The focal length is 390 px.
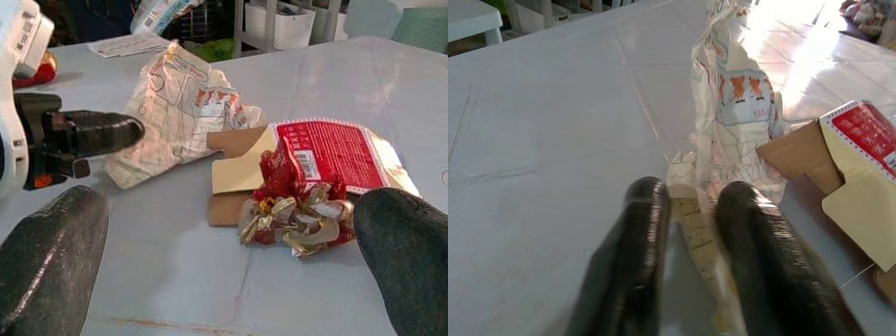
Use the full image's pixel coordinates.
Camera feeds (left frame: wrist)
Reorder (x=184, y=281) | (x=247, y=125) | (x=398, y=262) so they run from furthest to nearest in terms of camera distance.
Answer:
(x=247, y=125), (x=184, y=281), (x=398, y=262)

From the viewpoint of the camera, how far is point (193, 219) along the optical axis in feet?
0.939

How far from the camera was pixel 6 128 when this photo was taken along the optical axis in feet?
0.707

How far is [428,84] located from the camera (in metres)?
0.577

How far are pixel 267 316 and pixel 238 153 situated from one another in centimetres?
15.2

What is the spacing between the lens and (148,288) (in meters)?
0.230

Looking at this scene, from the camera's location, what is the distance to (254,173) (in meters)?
0.298

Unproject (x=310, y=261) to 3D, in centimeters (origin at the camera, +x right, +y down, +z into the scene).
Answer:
(5.6, 6.1, 25.5)

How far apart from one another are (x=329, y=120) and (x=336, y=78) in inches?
9.83

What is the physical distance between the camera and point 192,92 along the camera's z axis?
1.190 feet

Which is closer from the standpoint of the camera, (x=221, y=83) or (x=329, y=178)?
(x=329, y=178)

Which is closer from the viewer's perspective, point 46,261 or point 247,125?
point 46,261

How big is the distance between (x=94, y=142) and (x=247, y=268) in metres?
0.134

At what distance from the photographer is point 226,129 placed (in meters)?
0.365

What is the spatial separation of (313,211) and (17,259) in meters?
0.200

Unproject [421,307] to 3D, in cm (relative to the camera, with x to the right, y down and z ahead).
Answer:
(3.8, 2.7, 7.6)

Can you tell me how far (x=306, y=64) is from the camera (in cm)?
62.7

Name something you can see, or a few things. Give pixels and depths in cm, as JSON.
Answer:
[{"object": "foil wad", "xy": [297, 219], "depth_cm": 24.3}]
